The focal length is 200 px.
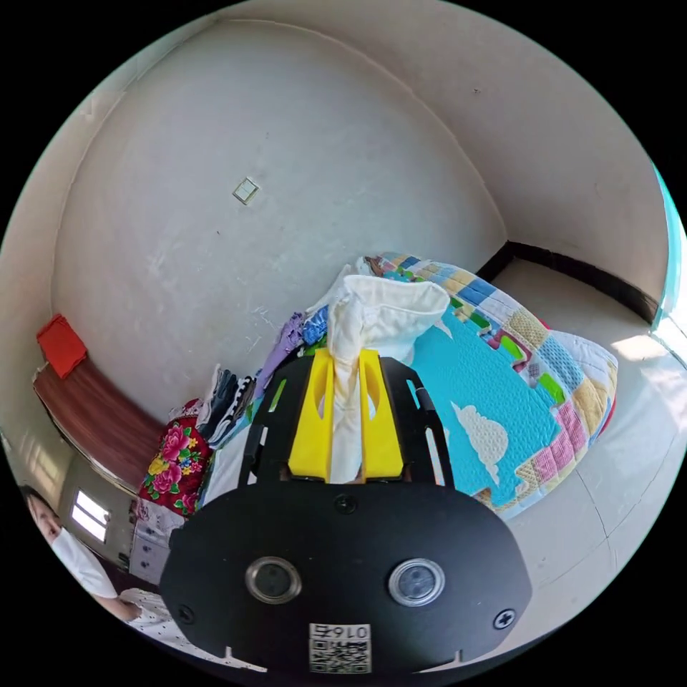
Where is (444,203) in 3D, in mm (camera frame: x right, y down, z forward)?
(688, -1005, 1086)

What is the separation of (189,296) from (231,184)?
31.96 inches

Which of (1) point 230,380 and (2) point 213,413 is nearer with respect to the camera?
(2) point 213,413

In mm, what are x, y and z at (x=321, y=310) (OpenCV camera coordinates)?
(-120, -190, 985)

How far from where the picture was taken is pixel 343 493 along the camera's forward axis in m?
0.048

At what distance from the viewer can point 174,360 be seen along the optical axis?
137.9 centimetres

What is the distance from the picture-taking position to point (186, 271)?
3.528 feet

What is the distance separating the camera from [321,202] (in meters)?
1.020

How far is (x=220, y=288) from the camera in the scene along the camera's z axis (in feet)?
3.902

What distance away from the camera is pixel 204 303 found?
1216 millimetres

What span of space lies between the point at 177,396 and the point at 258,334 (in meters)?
1.192

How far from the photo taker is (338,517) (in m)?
0.042

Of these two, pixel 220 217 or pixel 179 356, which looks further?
pixel 179 356

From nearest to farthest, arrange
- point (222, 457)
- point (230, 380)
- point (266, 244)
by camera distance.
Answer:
point (222, 457) < point (266, 244) < point (230, 380)

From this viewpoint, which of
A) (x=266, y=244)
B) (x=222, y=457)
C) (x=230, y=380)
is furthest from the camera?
(x=230, y=380)

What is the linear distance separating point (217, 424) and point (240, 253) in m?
1.133

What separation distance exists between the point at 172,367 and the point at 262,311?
42.07 inches

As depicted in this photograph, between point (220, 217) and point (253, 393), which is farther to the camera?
point (253, 393)

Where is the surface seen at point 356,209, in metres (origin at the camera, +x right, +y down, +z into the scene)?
(0.063, -0.856, 1.070)

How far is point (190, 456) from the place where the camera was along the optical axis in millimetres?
1111

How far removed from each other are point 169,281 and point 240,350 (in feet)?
2.542

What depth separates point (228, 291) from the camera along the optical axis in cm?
121.1

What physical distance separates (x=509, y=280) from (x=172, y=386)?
9.967 ft
